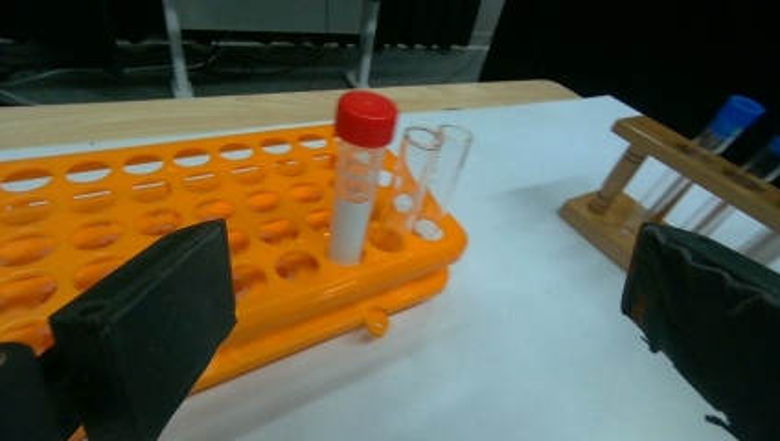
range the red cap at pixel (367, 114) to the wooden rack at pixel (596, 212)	9.5 inches
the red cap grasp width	0.7 inches
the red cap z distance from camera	5.0 inches
